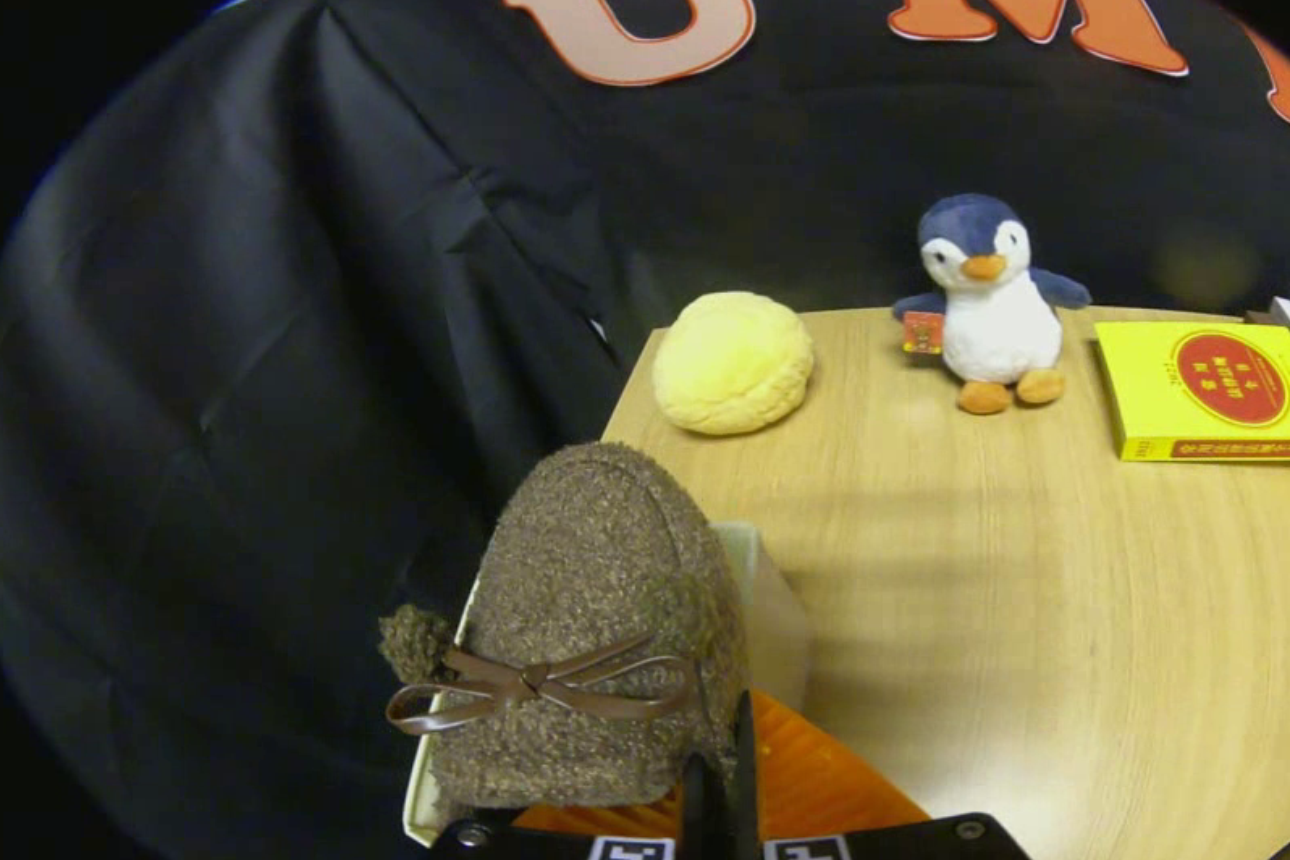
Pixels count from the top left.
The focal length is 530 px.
1. Could you tell me the width of the yellow round plush? No need to be exact. Answer in a sentence.
The physical width of the yellow round plush comes out to 6 inches.
2. Farther one, the brown fuzzy shoe at (590, 682) or the penguin plush toy? Answer in a sentence.
Of the brown fuzzy shoe at (590, 682) and the penguin plush toy, the more remote from the camera is the penguin plush toy.
3. How far off is the storage box at (776, 626) from whoever took this picture? No need to be exact. Answer in a sentence.
In this image, the depth of the storage box at (776, 626) is roughly 12 inches.
